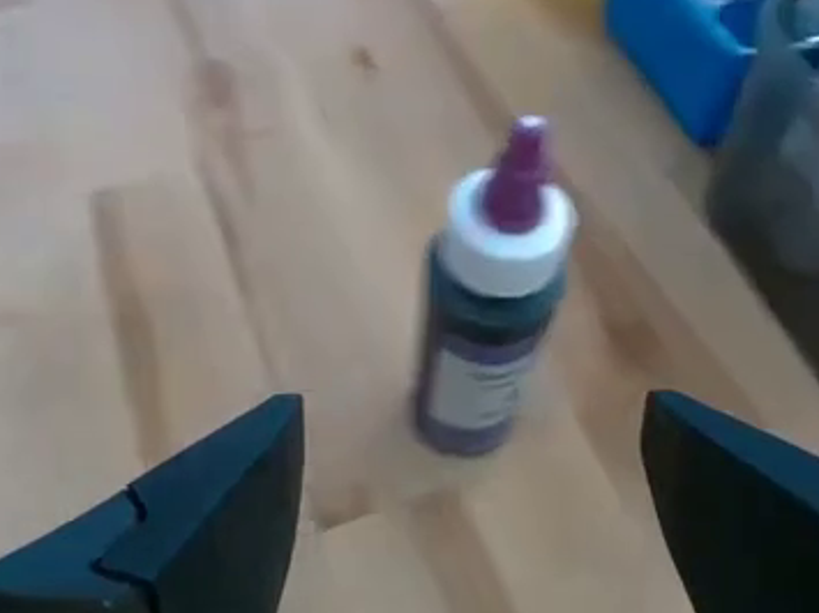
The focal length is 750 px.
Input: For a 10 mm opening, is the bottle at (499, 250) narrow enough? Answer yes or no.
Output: no
